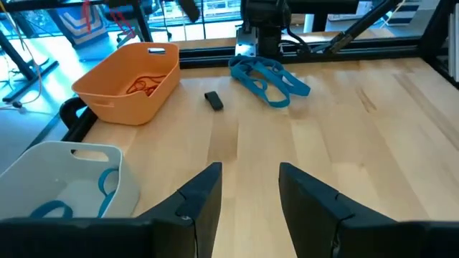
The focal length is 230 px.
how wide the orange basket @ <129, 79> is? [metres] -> 0.216
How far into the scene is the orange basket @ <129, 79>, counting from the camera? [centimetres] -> 54.1
